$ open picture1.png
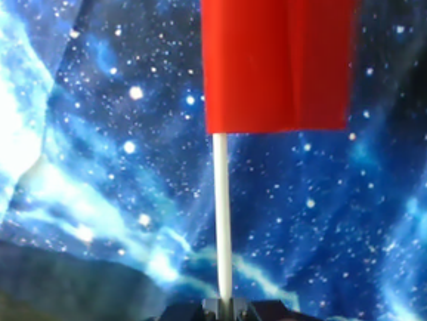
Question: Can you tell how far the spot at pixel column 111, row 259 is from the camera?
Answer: Around 49.1cm.

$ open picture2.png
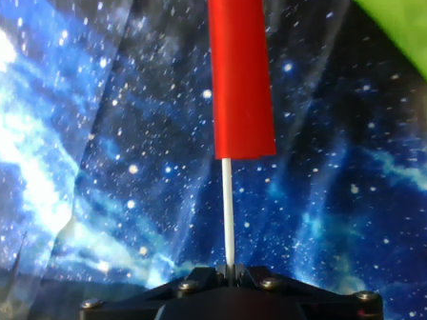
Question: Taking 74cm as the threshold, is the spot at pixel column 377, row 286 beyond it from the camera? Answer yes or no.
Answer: No.

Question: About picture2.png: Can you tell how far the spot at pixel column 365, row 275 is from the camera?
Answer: Around 43.3cm.

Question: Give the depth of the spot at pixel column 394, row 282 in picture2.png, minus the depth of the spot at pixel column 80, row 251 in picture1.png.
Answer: -6.6cm.

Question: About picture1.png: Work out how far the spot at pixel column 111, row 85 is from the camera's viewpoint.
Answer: Around 45.5cm.

